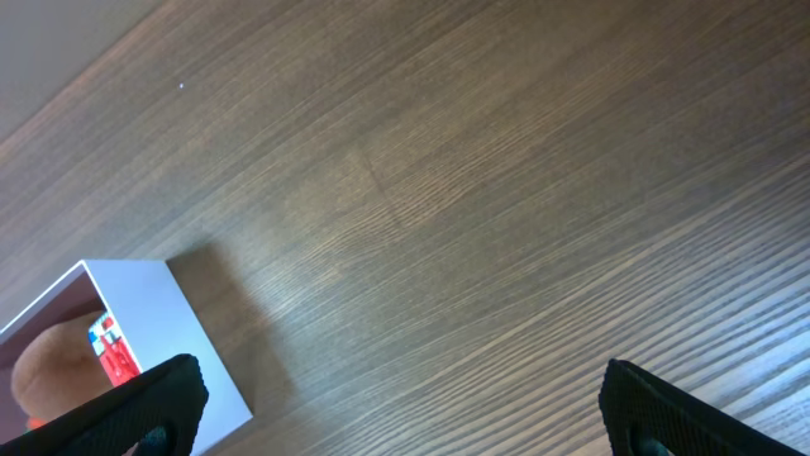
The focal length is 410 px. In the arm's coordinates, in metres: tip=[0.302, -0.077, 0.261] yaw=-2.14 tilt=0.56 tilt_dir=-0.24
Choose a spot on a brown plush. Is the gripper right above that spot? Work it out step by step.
Brown plush: at (60, 379)
Spot straight below the gripper: (465, 298)
Gap right in the picture ≈ -0.353 m
Gap up in the picture ≈ -0.075 m
Picture right, in the arm's axes = (cos(yaw), sin(yaw)) = (cos(-2.14), sin(-2.14)) = (-0.539, -0.842)
Picture up, in the arm's axes = (-sin(yaw), cos(yaw)) = (0.842, -0.539)
Move = gap right · picture right + gap up · picture up = -0.353 · (-0.539, -0.842) + (-0.075) · (0.842, -0.539) = (0.127, 0.338) m
Target = tip + move = (0.302, -0.077) + (0.127, 0.338) = (0.429, 0.261) m
Distance to move = √(0.127² + 0.338²) = 0.361 m
Lined up (within 0.02 m)? 0.361 ≥ 0.02, so no
